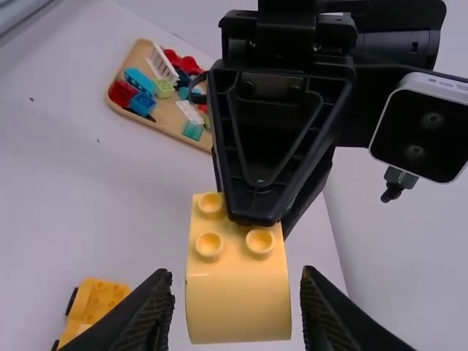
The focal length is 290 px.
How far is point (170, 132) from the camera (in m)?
0.504
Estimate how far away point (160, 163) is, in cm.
46.7
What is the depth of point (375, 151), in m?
0.154
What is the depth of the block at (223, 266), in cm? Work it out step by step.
Physical size ~ 3.1 cm
Opposite edges: (186, 268), (286, 264)
Apparent size = sqrt((286 - 186)**2 + (268 - 264)**2) = 100 px
Depth = focal length * physical size / apparent size = 290 * 3.1 / 100 = 9.0 cm
